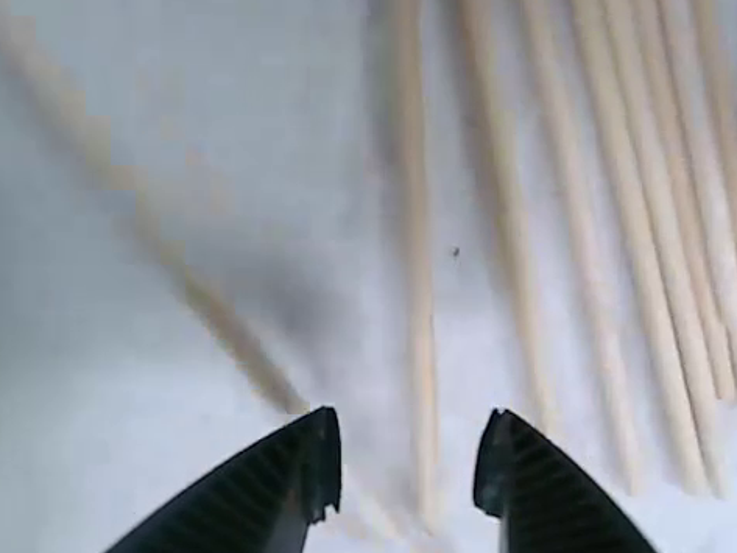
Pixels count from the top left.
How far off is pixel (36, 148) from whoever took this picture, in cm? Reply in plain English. 12.7 cm from the camera.
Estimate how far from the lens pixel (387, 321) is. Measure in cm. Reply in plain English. Somewhere near 14.4 cm.
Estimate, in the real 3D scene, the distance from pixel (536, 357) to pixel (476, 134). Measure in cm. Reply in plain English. Roughly 4.9 cm.
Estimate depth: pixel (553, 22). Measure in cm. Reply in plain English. 14.0 cm.
